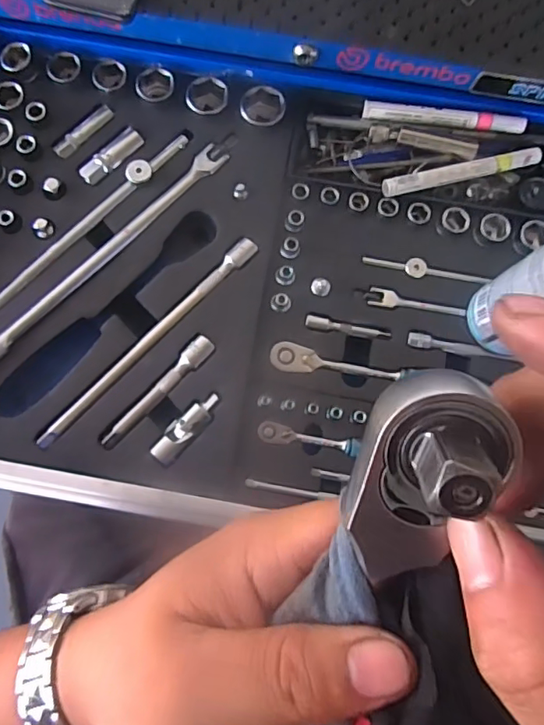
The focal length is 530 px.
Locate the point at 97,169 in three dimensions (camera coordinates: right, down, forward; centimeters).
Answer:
(-15.9, -17.6, 45.9)

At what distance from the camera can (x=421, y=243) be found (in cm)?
48.0

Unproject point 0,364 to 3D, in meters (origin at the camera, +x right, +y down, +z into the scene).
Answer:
(-0.229, 0.002, 0.425)

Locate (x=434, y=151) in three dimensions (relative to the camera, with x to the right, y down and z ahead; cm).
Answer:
(14.2, -18.7, 47.5)

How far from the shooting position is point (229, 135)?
1.573 feet

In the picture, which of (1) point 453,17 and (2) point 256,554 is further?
(1) point 453,17

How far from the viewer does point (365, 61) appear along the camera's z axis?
0.440m

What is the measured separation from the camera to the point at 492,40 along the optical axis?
425mm

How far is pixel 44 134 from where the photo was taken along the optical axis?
0.454m

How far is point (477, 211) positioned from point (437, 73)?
0.393 ft

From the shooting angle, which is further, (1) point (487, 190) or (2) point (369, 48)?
(1) point (487, 190)

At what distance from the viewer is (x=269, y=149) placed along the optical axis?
0.479 m

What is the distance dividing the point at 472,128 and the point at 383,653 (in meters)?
0.474

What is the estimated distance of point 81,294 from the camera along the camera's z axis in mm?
445

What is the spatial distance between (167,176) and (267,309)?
6.01 inches

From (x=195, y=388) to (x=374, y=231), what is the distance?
0.692 feet

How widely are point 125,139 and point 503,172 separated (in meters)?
0.341

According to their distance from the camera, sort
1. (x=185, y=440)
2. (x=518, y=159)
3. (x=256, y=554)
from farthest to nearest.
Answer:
(x=518, y=159)
(x=185, y=440)
(x=256, y=554)

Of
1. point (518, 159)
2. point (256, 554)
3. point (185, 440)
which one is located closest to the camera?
point (256, 554)

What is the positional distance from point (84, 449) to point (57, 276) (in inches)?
5.97

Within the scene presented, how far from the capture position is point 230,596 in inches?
6.38

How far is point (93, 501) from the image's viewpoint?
387 mm
